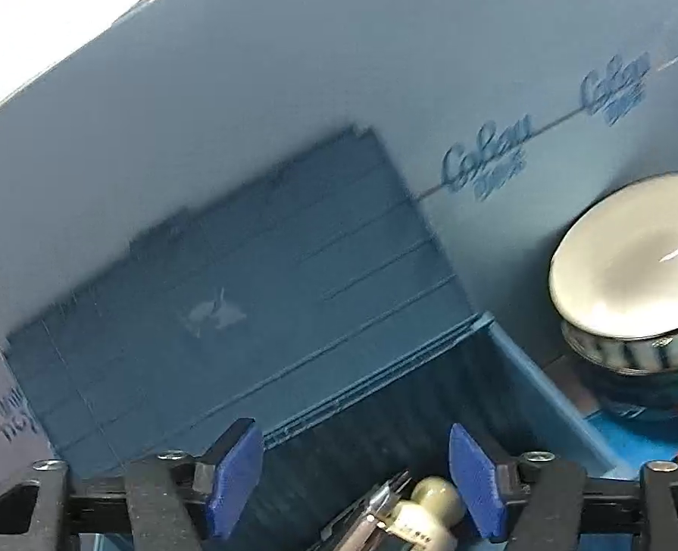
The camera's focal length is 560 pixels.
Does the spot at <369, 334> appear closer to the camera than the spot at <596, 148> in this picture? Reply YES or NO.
YES

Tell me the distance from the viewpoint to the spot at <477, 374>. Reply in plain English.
I'd say 24.1 cm.

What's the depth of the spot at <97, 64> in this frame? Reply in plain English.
Looks like 20.8 cm.

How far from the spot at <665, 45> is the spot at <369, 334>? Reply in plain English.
Roughly 23.1 cm.

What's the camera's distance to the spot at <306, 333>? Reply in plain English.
Estimated at 23.6 cm.

